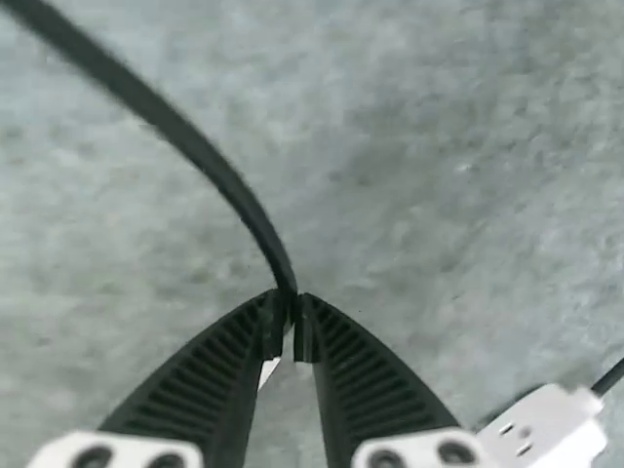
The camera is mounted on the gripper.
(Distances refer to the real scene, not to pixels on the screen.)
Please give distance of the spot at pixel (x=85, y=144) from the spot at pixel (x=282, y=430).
0.142 m
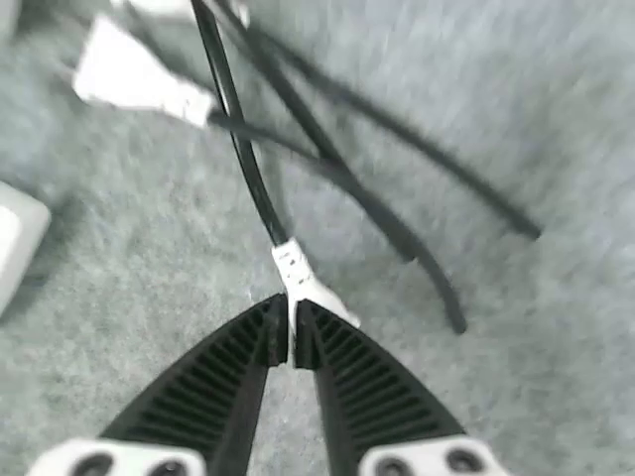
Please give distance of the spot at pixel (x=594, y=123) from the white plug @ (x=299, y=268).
0.127 m
